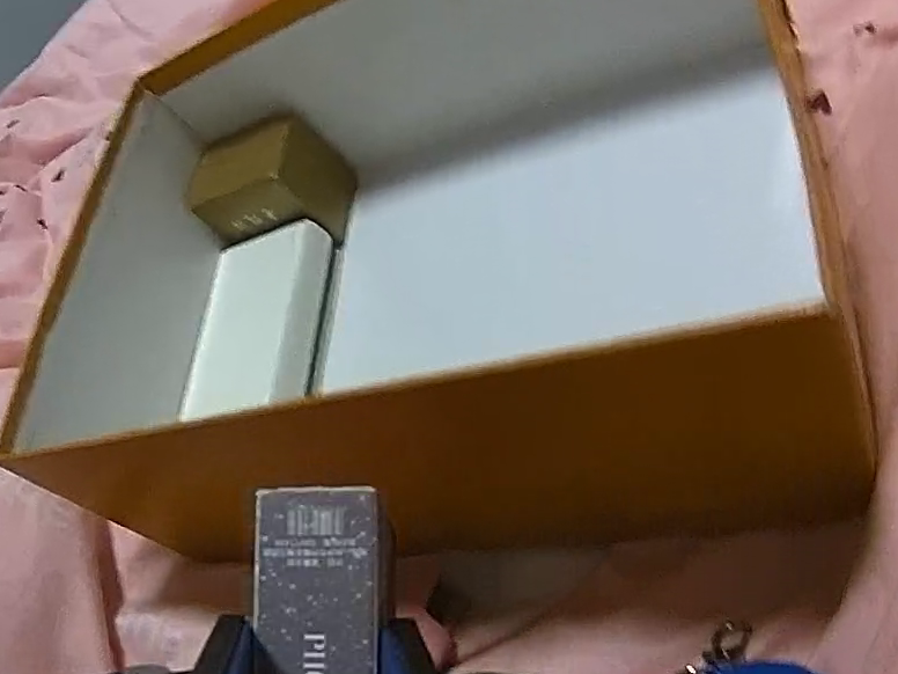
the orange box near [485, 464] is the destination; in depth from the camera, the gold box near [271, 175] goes closer
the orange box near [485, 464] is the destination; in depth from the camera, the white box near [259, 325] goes closer
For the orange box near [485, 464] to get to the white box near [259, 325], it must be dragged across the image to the left.
